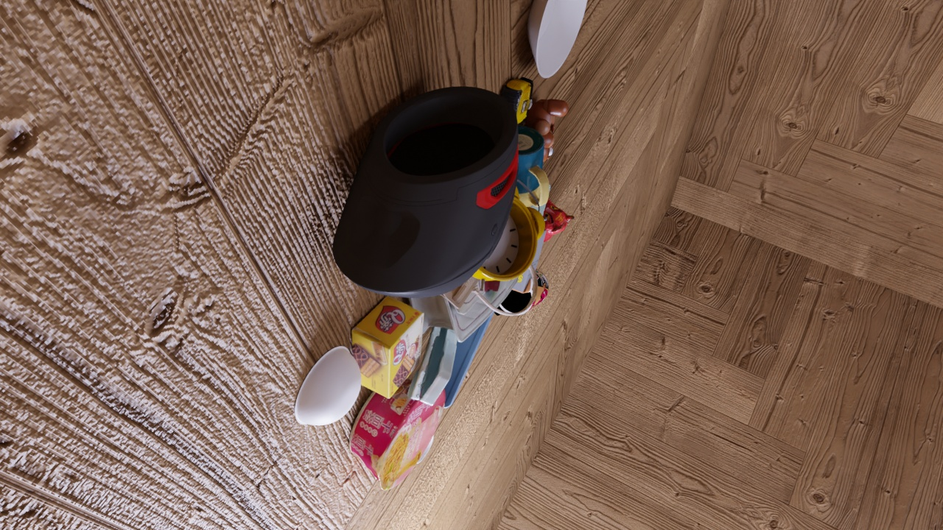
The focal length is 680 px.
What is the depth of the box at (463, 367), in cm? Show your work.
Endpoints: (487, 319), (447, 407)
Physical size ≈ 17.3 cm
Size in pixels = √((487 − 447)² + (407 − 319)²) = 97 px
Distance from the camera = focal length × physical size ÷ size in pixels = 680 × 17.3 ÷ 97 = 121.3 cm
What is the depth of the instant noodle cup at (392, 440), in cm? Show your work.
Endpoints: (399, 392), (399, 484)
Physical size ≈ 14.3 cm
Size in pixels = 484 − 392 = 92 px
Distance from the camera = focal length × physical size ÷ size in pixels = 680 × 14.3 ÷ 92 = 105.7 cm
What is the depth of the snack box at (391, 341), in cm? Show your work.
Endpoints: (388, 296), (388, 398)
Physical size ≈ 13.9 cm
Size in pixels = 398 − 296 = 102 px
Distance from the camera = focal length × physical size ÷ size in pixels = 680 × 13.9 ÷ 102 = 92.7 cm
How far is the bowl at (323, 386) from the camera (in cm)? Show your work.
Endpoints: (353, 356), (300, 424)
Physical size ≈ 11.0 cm
Size in pixels = √((353 − 300)² + (424 − 356)²) = 86 px
Distance from the camera = focal length × physical size ÷ size in pixels = 680 × 11.0 ÷ 86 = 87.0 cm
